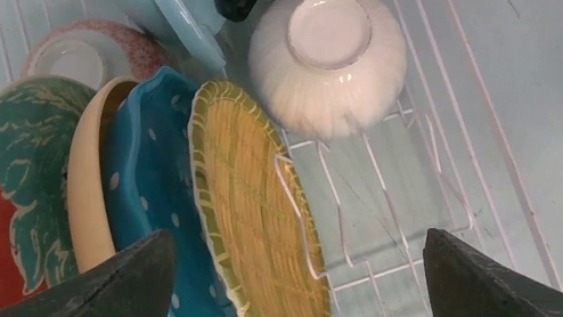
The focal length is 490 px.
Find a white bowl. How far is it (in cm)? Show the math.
Location: (327, 49)
Opposite edges: (250, 74), (405, 43)
Apparent size = √((405 − 250)² + (74 − 43)²) = 158 px
Real size ≈ 10.8 cm
Depth = focal length × real size ÷ apparent size = 490 × 10.8 ÷ 158 = 33.5 cm
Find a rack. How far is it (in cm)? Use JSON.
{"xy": [400, 180], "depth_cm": 39.1}
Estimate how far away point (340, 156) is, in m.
0.393
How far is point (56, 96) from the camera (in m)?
0.260
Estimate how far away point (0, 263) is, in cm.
19.7
